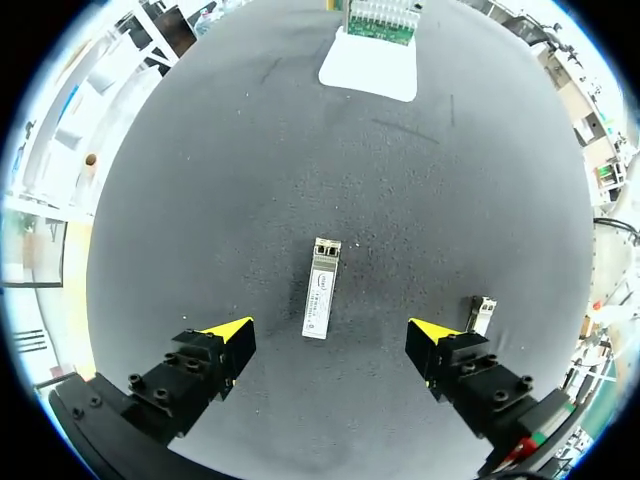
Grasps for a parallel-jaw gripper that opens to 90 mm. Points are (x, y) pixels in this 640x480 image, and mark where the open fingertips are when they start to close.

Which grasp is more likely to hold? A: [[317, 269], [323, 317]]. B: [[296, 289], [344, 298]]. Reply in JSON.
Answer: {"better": "B", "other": "too_narrow"}

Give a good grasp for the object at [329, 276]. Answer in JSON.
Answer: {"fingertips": [[290, 284], [352, 294]]}

